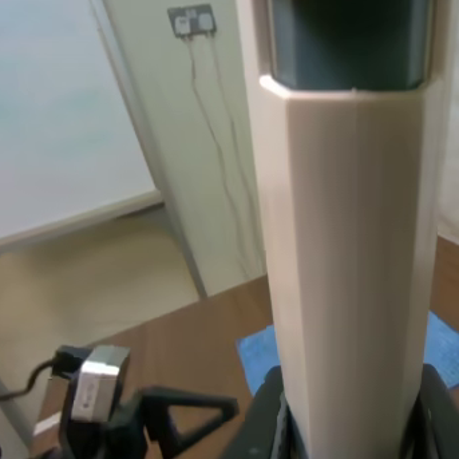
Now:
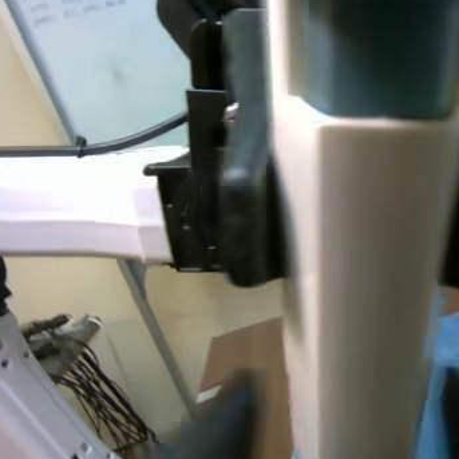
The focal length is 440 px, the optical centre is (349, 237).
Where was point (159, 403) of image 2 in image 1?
out of view
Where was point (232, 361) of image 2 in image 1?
hidden
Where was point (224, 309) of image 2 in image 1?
[71, 325]
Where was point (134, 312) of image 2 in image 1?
out of view
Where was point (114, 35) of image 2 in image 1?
out of view
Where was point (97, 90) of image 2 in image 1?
out of view
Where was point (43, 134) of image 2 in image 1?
out of view
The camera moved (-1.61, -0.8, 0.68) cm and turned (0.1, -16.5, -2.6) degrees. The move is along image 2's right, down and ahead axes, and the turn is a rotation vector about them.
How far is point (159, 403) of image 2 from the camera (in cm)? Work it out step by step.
Match in image 1: out of view, so can't triangulate
Depth ≈ 159.2 cm
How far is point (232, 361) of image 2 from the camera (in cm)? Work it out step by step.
Match in image 1: hidden, so can't triangulate
Depth ≈ 83.6 cm
